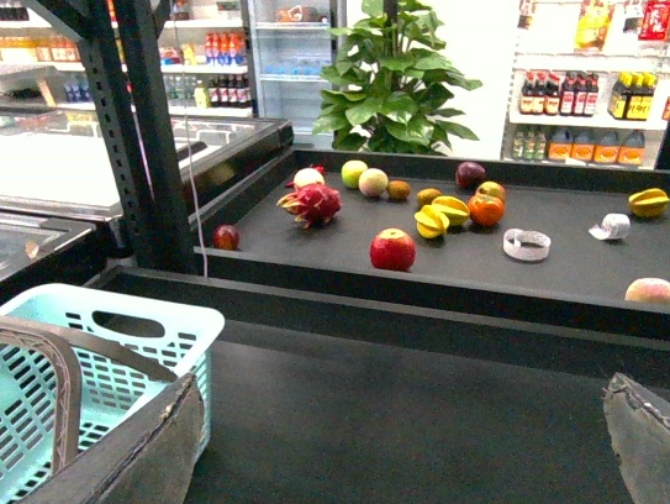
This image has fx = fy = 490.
From the viewpoint of this photo, the spot at pixel (438, 486) is fifty-seven centimetres away.
Seen from the camera, the spot at pixel (312, 179) lies at a depth of one hundred thirty-three centimetres.
Comparing the spot at pixel (652, 356) and the spot at pixel (457, 162), the more distant object is the spot at pixel (457, 162).
The estimated depth of the spot at pixel (666, 439) from the camera is eight centimetres.
Looking through the camera, the spot at pixel (406, 187) is about one hundred thirty-three centimetres away.
Between the spot at pixel (312, 179) and the spot at pixel (373, 135), the distance is ninety-one centimetres.
The camera is separated from the spot at pixel (373, 135) by two hundred fifteen centimetres.
Straight-line distance, the spot at pixel (406, 187) to the spot at pixel (666, 439): one hundred twenty-seven centimetres.
